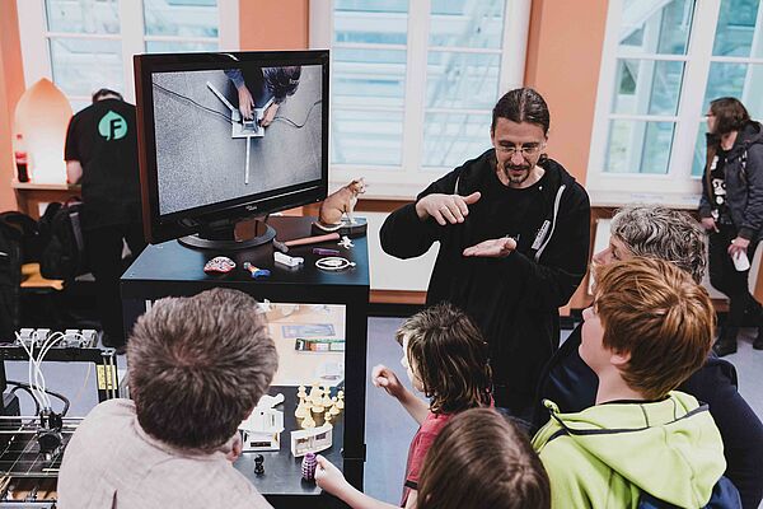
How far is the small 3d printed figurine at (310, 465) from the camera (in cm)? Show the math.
Opposite edges: (311, 452), (307, 481)
True size ≈ 8.4 cm
Apparent size = √((311 − 307)² + (481 − 452)²) = 29 px
Focal length ≈ 710 px
Distance = focal length × true size / apparent size = 710 × 8.4 / 29 = 205.7 cm
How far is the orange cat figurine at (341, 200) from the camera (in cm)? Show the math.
Opposite edges: (319, 224), (364, 181)
True size ≈ 19.8 cm
Apparent size = √((364 − 319)² + (224 − 181)²) = 62 px
Distance = focal length × true size / apparent size = 710 × 19.8 / 62 = 226.7 cm
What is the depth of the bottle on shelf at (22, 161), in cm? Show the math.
Opposite edges: (19, 133), (23, 183)
True size ≈ 28.2 cm
Apparent size = √((23 − 19)² + (183 − 133)²) = 50 px
Distance = focal length × true size / apparent size = 710 × 28.2 / 50 = 400.4 cm
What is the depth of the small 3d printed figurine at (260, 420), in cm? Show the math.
Opposite edges: (266, 394), (266, 451)
True size ≈ 17.8 cm
Apparent size = 451 − 394 = 57 px
Distance = focal length × true size / apparent size = 710 × 17.8 / 57 = 221.7 cm
